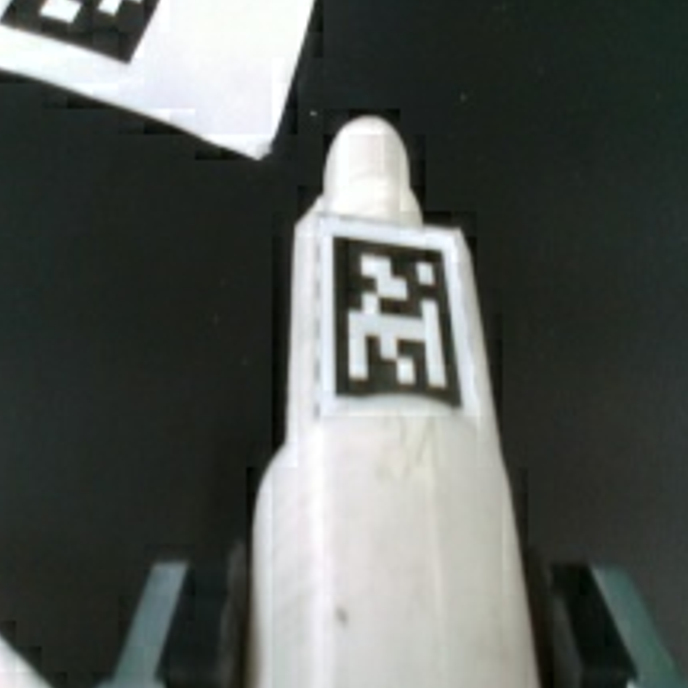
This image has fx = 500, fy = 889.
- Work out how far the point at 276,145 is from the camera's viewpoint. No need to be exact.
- 6 inches
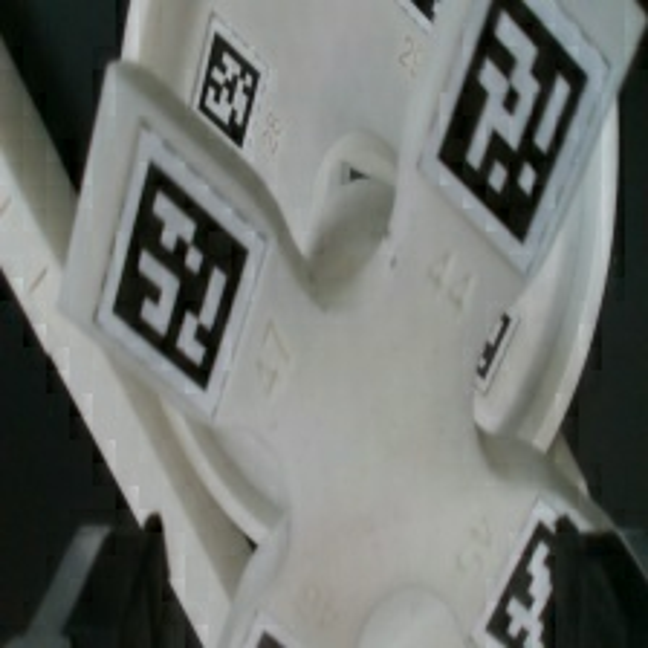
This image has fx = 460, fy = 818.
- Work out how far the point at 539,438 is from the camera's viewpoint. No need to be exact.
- 8 inches
